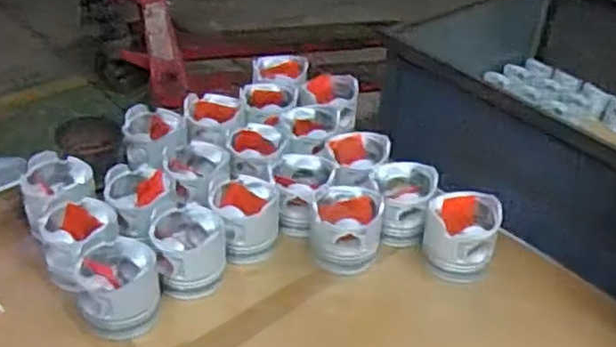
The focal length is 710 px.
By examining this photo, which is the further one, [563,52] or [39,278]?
[563,52]

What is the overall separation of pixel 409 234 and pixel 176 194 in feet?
1.048

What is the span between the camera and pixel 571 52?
2.391m

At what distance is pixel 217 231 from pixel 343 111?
0.343 metres

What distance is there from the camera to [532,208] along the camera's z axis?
182.2 cm

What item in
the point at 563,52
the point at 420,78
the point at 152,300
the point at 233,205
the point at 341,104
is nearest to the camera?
the point at 152,300

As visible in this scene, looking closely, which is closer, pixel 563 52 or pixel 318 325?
pixel 318 325

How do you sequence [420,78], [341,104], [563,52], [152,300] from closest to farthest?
[152,300] → [341,104] → [420,78] → [563,52]

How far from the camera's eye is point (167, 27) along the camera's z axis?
281.6 centimetres

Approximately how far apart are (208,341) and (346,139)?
1.221ft

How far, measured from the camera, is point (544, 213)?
5.878 feet

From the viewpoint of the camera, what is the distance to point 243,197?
970 millimetres

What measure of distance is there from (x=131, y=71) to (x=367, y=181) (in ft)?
6.724

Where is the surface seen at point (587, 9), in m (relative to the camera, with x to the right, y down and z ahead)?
(0.921, -0.542, 2.334)

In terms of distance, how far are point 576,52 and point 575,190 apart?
85.0 cm

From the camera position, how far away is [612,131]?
226.0 cm

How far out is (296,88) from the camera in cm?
118.1

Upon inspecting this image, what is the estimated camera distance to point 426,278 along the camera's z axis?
939 millimetres

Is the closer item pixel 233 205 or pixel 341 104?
pixel 233 205

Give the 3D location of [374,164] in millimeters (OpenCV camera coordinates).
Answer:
(96, -14, 1023)

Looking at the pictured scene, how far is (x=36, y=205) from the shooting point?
0.917m

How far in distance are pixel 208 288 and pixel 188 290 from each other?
31 mm

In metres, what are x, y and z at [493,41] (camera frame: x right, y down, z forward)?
(0.630, -0.449, 2.398)
